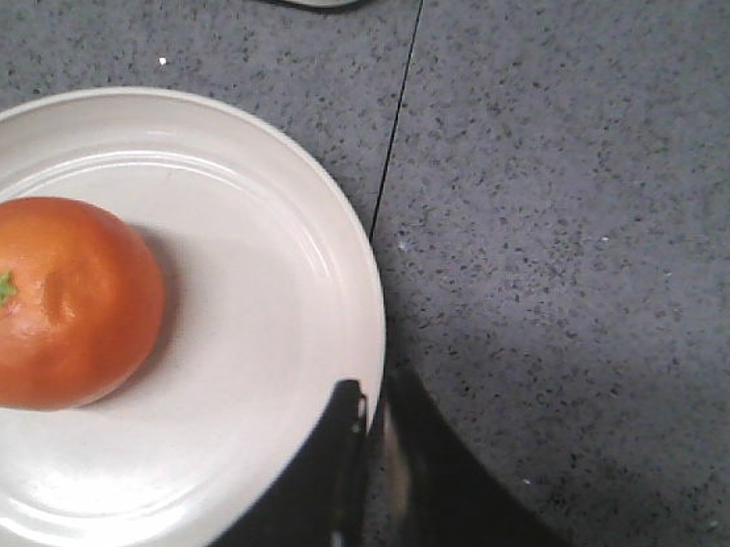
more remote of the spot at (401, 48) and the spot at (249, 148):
the spot at (401, 48)
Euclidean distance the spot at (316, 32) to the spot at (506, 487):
21.5 cm
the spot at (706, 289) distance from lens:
26.4 cm
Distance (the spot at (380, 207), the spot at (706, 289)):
13.7 cm
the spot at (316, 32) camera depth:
30.3 cm
